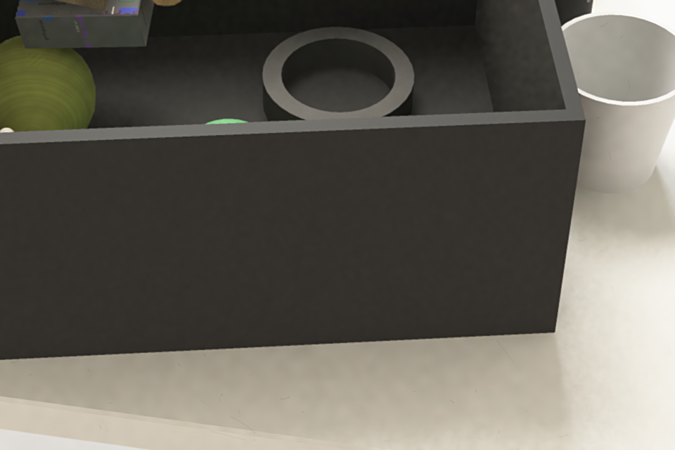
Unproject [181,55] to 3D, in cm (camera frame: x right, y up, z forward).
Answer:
(-10.7, 11.6, 136.3)

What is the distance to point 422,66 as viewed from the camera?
1361mm

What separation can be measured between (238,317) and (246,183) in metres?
0.11

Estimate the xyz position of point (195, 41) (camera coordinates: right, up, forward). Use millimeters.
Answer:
(-98, 127, 1374)

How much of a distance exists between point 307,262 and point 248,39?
0.29 meters

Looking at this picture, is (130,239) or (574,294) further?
(574,294)

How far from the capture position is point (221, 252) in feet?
3.67

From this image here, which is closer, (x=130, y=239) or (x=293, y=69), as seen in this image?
(x=130, y=239)

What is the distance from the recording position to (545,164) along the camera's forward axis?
1.09m

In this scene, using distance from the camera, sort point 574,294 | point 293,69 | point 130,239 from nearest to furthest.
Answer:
point 130,239
point 574,294
point 293,69

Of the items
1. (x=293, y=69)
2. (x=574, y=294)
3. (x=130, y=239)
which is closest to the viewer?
(x=130, y=239)

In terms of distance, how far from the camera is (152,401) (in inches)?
45.10

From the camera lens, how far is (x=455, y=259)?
1.14 m

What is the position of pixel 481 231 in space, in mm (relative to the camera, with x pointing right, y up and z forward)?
(82, -4, 1125)

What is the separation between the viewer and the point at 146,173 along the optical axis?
1.07m

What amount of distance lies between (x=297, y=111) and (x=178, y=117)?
3.34 inches

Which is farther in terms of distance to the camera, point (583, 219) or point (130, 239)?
point (583, 219)

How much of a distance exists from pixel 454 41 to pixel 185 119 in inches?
7.95

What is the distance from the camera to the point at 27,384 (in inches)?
45.40

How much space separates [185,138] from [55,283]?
131 millimetres

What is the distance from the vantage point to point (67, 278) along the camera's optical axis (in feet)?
3.68

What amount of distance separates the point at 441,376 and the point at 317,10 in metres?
0.33

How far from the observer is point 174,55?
1363 mm
